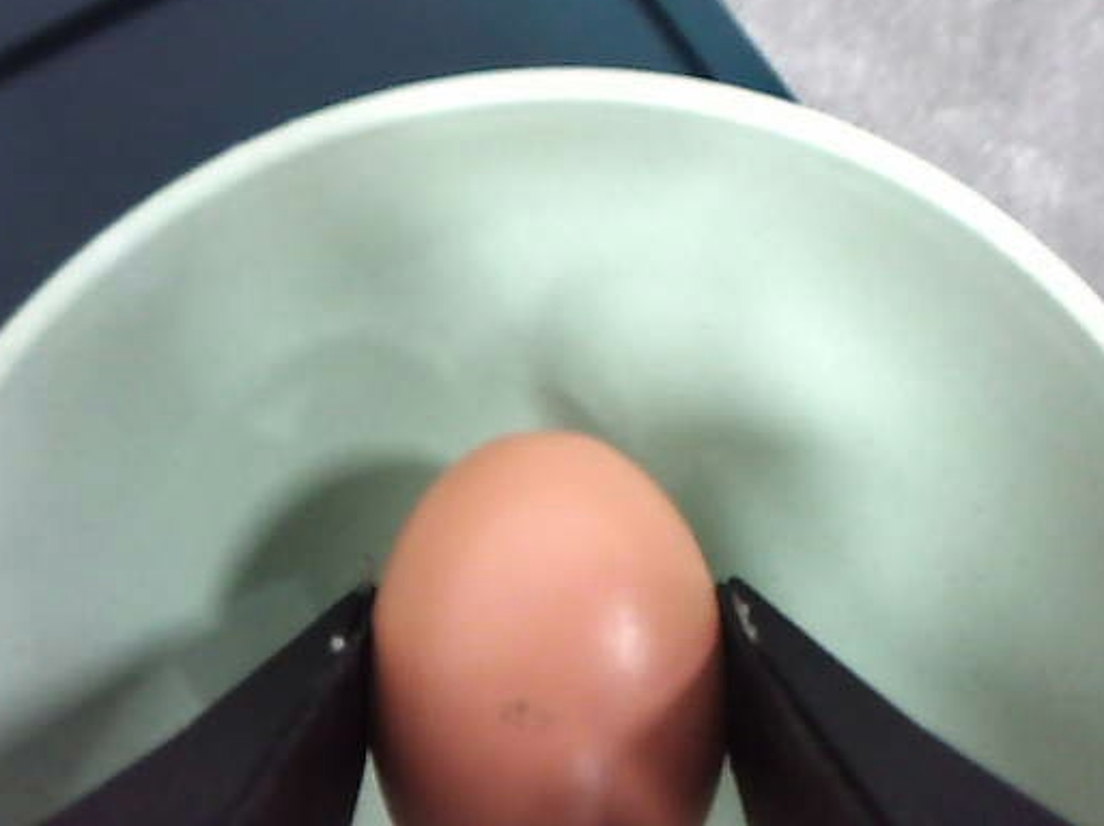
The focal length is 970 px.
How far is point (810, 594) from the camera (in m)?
0.142
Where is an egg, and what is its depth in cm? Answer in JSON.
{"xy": [552, 723], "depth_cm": 9.5}
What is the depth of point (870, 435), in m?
0.129
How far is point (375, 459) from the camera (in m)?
0.137
